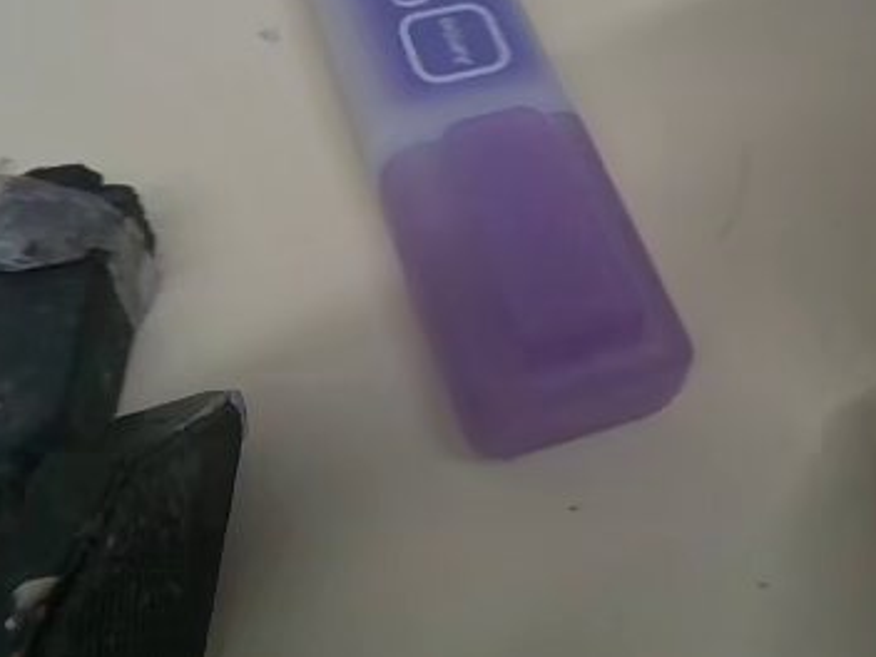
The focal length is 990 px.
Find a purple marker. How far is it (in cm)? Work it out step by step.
Pixel: (466, 98)
Edges: (355, 123), (541, 53)
Apparent size = sqrt((541 - 355)^2 + (123 - 53)^2) = 199 px
Physical size: about 2.5 cm
Depth = focal length * physical size / apparent size = 990 * 2.5 / 199 = 12.4 cm
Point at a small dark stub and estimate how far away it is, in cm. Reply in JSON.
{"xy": [28, 344], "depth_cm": 10.2}
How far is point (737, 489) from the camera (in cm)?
11.5
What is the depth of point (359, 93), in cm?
12.3
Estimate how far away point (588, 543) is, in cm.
11.2
